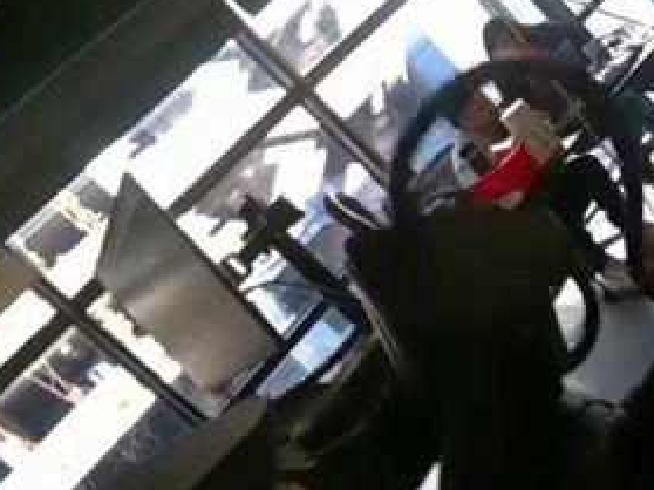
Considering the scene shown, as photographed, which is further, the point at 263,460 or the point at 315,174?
the point at 315,174

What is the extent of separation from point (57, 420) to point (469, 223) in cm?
359.9

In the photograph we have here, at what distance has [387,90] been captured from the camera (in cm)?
398.4

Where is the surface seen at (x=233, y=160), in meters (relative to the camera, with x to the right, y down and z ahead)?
(-0.437, -0.402, 3.814)

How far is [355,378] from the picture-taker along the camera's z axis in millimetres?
353

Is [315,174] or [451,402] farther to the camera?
[315,174]

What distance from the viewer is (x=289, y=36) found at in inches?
154.67

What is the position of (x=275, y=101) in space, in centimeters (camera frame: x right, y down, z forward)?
(-23.7, -70.0, 387.7)

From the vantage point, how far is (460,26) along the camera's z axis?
4100 millimetres

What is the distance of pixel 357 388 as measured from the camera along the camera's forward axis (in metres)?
0.342

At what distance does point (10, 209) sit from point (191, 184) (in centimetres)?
78.4

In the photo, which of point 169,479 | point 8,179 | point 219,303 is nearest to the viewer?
point 169,479

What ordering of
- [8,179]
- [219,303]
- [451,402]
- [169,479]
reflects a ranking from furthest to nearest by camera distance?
[8,179] > [219,303] > [451,402] > [169,479]

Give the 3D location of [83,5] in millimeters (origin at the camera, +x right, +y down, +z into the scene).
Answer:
(-1080, -1071, 3675)

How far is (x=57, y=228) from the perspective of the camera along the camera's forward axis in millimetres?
3644

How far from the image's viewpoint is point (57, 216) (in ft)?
11.977

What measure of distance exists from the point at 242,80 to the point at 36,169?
1034 mm

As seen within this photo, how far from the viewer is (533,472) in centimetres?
26.5

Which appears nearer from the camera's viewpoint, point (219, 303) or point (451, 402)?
point (451, 402)

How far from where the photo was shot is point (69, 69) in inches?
143.39

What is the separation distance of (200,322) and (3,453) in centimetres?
272.3

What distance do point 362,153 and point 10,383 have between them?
1954 mm

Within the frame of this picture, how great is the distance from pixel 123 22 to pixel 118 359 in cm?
154.7
